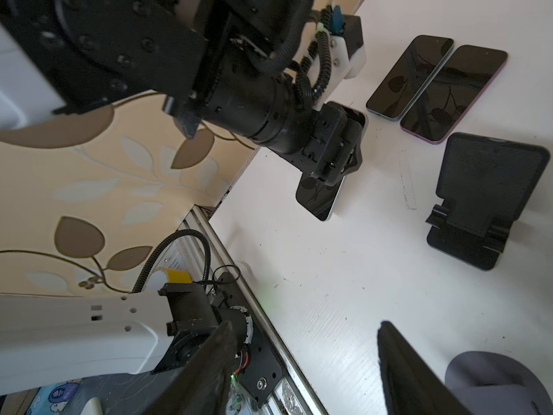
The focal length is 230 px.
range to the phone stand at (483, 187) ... 187 mm
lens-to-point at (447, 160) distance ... 200 mm
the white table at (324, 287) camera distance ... 335 mm
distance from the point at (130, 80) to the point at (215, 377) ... 136 mm
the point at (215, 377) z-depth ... 82 mm
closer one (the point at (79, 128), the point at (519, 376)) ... the point at (519, 376)
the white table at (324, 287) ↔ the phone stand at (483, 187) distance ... 224 mm
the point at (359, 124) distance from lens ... 232 mm
